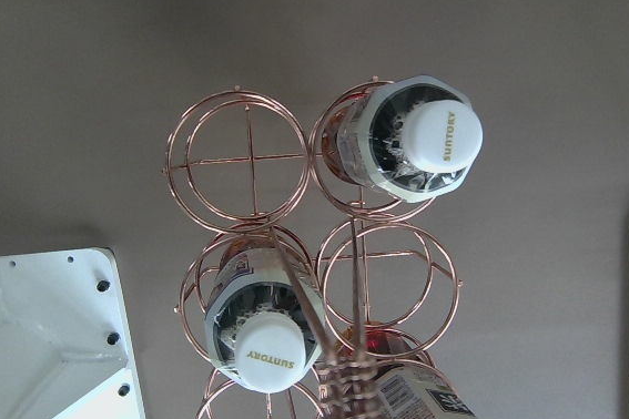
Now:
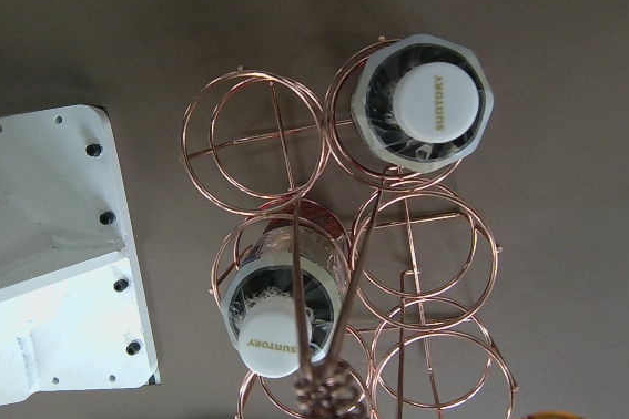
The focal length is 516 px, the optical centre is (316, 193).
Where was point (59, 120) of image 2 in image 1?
[70, 259]
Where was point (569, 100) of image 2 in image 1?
[474, 259]
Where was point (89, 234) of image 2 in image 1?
[95, 350]
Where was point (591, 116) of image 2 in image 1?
[489, 271]
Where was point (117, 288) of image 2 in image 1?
[120, 394]
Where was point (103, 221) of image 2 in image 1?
[110, 341]
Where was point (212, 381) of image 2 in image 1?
out of view
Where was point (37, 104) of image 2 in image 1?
[47, 243]
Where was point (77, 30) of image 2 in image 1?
[87, 185]
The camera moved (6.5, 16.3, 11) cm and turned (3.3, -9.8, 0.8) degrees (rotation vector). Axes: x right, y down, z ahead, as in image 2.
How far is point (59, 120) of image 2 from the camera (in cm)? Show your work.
Same point in image 1: (70, 259)
Lens distortion: small
Corrected for the turn = (70, 259) rotated by (-3.3, 9.8, -0.8) degrees = (171, 287)
Parallax in y = 287 - 120 = 167 px
Pixels from centre = 287 - 193 = 94 px
Depth = (focal length × move down - pixels from centre × move ahead) / parallax = (516 × 16.3 - 94 × 11) / 167 = (8410.8 - 1034) / 167 = 7376.8 / 167 = 44.2 cm
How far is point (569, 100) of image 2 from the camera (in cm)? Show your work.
Same point in image 1: (474, 259)
Lens distortion: small
Corrected for the turn = (474, 259) rotated by (-3.3, 9.8, -0.8) degrees = (580, 292)
Parallax in y = 292 - 100 = 192 px
Pixels from centre = 292 - 193 = 99 px
Depth = (focal length × move down - pixels from centre × move ahead) / parallax = (516 × 16.3 - 99 × 11) / 192 = (8410.8 - 1089) / 192 = 7321.8 / 192 = 38.1 cm
